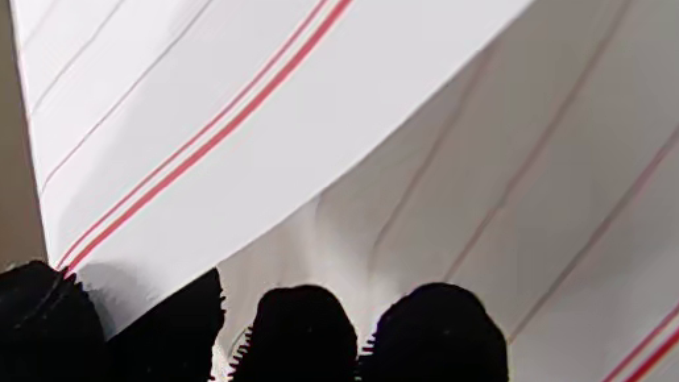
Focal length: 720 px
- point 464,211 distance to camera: 0.146 metres
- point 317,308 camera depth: 0.111 metres
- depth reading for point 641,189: 0.121 metres
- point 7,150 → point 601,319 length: 0.296 metres
